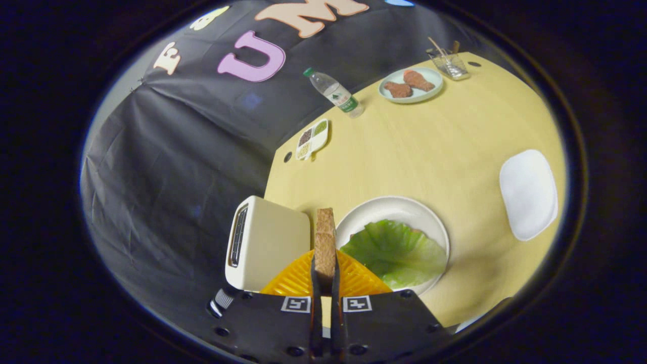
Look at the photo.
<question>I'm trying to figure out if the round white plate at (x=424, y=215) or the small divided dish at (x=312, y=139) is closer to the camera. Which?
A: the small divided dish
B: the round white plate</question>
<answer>B</answer>
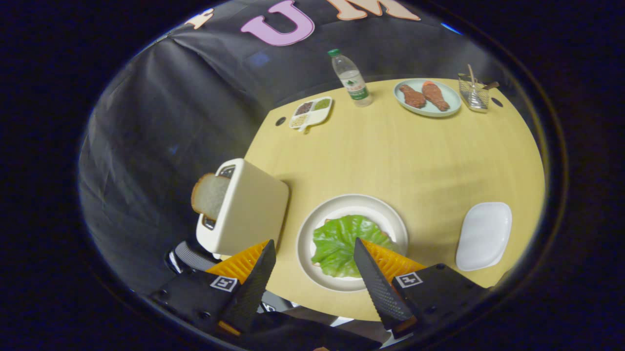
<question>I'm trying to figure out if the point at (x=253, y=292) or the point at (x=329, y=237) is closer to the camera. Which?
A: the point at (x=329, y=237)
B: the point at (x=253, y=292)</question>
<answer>B</answer>
